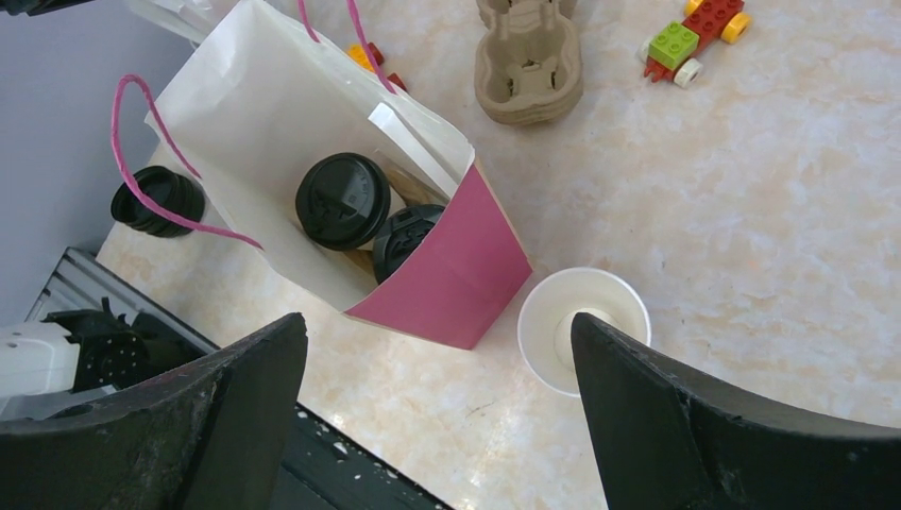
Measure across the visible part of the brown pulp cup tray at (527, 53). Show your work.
Actual size ≈ 10.5 cm
Edges: (476, 62), (580, 62)
Apparent size = 580 - 476 = 104 px
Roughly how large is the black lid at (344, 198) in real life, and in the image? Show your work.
Actual size ≈ 8.6 cm
Edges: (321, 245), (365, 157)
Apparent size = √((365 - 321)² + (245 - 157)²) = 98 px
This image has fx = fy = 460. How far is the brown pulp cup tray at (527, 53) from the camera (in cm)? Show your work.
Distance = focal length × actual size / apparent size = 460 × 10.5 / 104 = 46.4 cm
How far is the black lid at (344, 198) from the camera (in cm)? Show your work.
Distance = focal length × actual size / apparent size = 460 × 8.6 / 98 = 40.4 cm
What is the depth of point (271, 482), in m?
0.12
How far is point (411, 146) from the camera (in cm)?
31.0
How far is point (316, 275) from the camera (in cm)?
30.0
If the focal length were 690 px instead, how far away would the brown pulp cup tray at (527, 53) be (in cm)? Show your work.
Distance = focal length × actual size / apparent size = 690 × 10.5 / 104 = 69.7 cm
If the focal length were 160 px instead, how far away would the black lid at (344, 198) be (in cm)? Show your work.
Distance = focal length × actual size / apparent size = 160 × 8.6 / 98 = 14.0 cm
